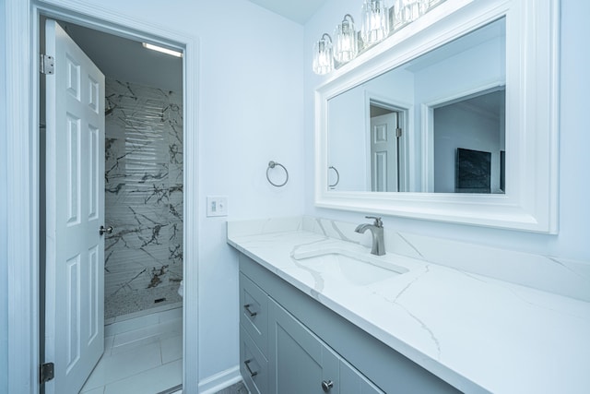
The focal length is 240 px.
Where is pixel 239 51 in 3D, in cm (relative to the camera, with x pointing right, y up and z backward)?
(-35, 92, -154)

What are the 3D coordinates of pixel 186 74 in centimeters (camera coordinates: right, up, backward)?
(-61, 69, -137)

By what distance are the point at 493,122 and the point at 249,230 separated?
51.0 inches

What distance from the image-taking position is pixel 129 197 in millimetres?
2330

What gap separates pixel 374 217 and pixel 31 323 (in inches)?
64.5

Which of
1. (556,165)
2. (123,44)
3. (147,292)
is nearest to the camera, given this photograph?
(556,165)

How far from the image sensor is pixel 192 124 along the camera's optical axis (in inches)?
53.8

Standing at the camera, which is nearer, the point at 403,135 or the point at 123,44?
the point at 403,135

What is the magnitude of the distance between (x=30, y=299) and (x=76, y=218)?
0.47 meters

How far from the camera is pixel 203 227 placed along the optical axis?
4.67 ft

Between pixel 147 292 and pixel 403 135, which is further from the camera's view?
pixel 147 292

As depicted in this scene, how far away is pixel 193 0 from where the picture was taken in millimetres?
1388

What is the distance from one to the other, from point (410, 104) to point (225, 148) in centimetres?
104

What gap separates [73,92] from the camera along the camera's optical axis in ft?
4.54

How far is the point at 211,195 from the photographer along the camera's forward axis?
4.74 ft

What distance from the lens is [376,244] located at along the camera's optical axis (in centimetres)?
113

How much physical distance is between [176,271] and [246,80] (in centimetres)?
203

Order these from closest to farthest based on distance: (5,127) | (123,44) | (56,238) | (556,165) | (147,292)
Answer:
(556,165)
(5,127)
(56,238)
(123,44)
(147,292)

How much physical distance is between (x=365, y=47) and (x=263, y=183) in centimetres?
96

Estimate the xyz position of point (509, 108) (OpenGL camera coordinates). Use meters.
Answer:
(0.71, 0.29, -0.80)

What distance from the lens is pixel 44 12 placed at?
3.65ft

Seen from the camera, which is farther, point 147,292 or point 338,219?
point 147,292

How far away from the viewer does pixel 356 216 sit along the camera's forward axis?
4.58ft
